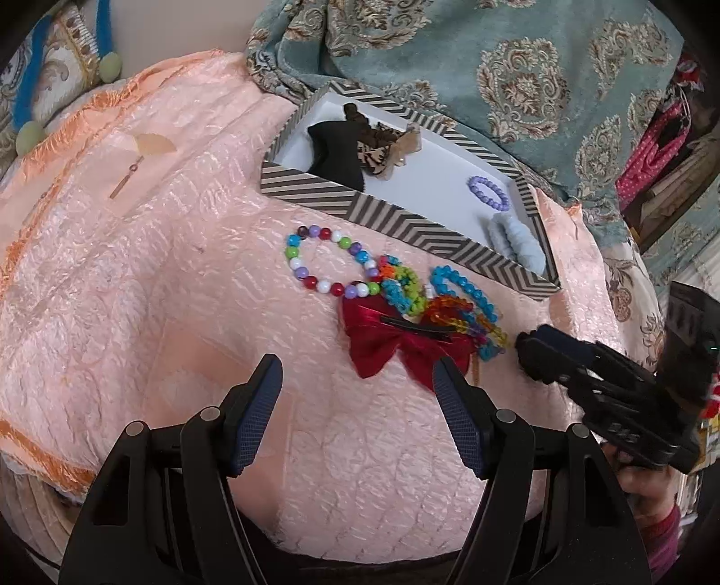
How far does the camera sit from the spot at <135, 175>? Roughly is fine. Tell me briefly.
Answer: The camera is 185 millimetres from the spot at <135, 175>.
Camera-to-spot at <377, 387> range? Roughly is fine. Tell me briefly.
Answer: 172 millimetres.
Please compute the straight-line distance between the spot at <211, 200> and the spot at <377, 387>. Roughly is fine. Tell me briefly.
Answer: 185 millimetres or so.
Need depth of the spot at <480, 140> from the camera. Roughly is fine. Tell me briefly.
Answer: The depth is 400 millimetres.
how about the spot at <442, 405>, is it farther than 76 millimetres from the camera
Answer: Yes.
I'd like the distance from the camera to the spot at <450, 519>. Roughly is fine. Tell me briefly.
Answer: It's about 145 millimetres away.
